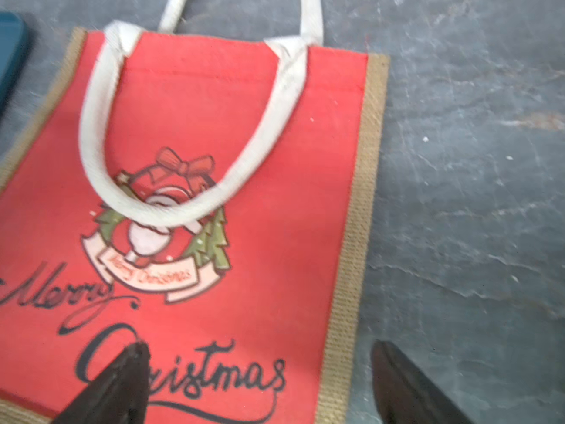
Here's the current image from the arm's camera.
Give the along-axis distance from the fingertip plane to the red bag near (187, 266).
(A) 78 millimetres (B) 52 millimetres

A

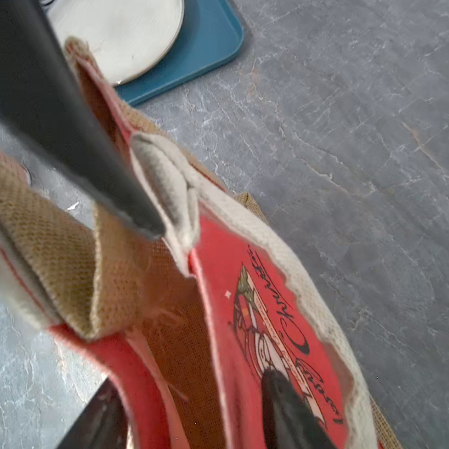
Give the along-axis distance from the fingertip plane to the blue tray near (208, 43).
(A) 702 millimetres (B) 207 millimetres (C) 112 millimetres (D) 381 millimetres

D

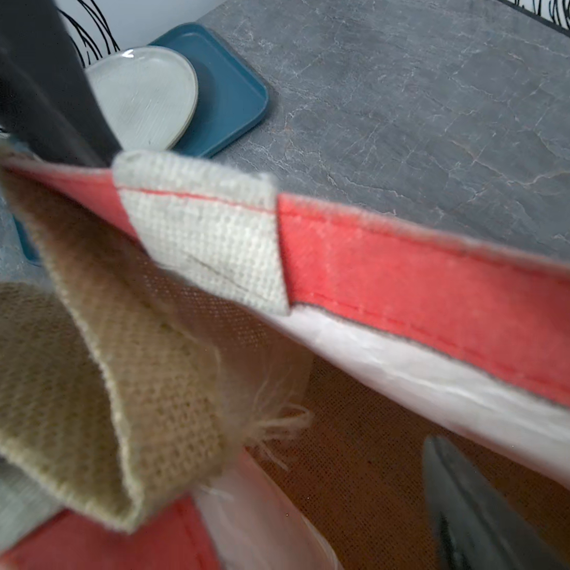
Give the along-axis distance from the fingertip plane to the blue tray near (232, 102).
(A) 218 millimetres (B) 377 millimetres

B

